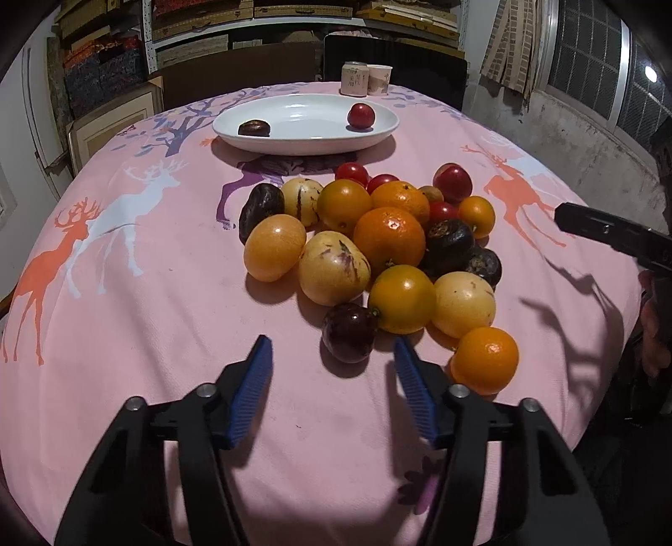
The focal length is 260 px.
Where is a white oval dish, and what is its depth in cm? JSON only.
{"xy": [306, 124], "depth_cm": 34.0}
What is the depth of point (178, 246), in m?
0.18
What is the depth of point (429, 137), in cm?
35.0
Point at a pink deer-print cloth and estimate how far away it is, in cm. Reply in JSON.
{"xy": [145, 300], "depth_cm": 13.7}
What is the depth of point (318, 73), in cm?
110.4
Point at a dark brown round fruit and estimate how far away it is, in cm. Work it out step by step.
Location: (348, 326)
Opposite edges: (341, 361), (355, 304)
Size in pixels = sqrt((355 - 341)**2 + (361 - 304)**2) = 59 px
Actual size ~ 2.8 cm
Distance from the camera = focal length * actual size / size in pixels = 260 * 2.8 / 59 = 12.3 cm
